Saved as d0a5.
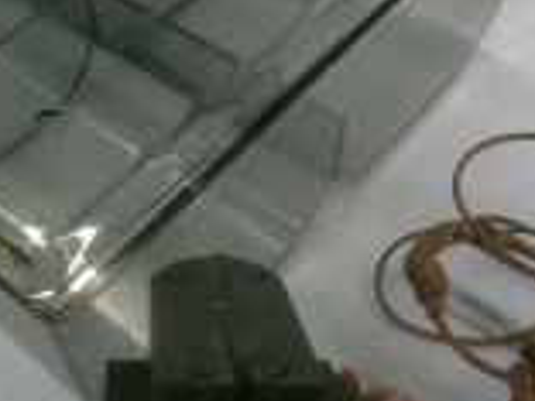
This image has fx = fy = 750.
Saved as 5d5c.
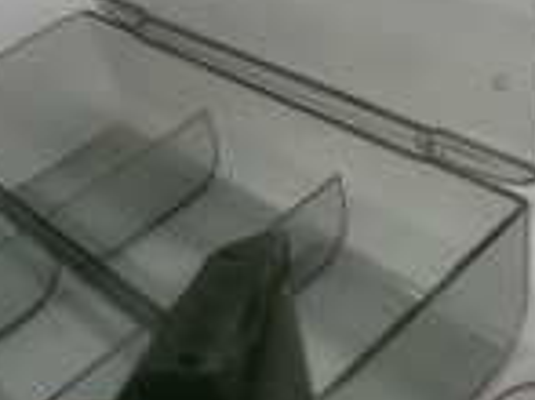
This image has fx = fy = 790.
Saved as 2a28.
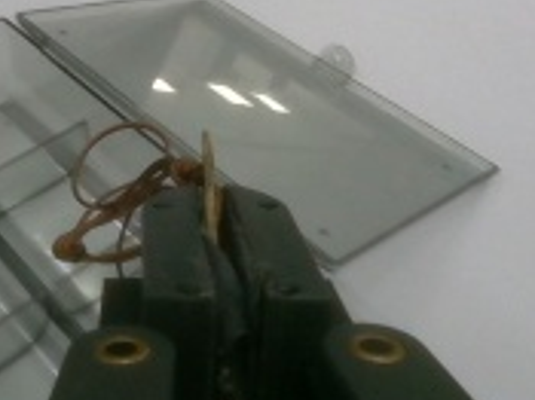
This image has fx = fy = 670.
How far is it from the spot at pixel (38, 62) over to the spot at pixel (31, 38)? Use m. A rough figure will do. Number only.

0.01

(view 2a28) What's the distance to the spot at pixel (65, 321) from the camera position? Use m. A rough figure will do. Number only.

0.22

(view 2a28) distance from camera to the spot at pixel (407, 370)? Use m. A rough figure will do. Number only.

0.07

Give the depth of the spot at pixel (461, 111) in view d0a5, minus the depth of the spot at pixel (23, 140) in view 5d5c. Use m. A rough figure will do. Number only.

-0.12

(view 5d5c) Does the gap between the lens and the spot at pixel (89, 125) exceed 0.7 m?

Nope

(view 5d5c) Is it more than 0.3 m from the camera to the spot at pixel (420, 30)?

Nope

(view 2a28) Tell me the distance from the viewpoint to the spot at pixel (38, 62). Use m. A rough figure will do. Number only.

0.27

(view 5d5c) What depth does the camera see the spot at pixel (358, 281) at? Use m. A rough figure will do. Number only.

0.21

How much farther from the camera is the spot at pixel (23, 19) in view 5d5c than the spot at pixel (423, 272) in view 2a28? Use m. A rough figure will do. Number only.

0.13

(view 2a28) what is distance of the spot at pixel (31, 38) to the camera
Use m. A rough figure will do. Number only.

0.26

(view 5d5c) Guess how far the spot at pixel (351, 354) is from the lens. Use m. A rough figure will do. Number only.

0.20

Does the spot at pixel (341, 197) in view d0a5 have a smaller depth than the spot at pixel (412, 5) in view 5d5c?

Yep

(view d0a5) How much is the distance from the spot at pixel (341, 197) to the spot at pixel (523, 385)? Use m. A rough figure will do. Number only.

0.05

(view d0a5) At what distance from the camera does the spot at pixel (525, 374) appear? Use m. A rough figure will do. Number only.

0.11

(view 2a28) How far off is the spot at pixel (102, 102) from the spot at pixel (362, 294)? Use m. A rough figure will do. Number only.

0.12

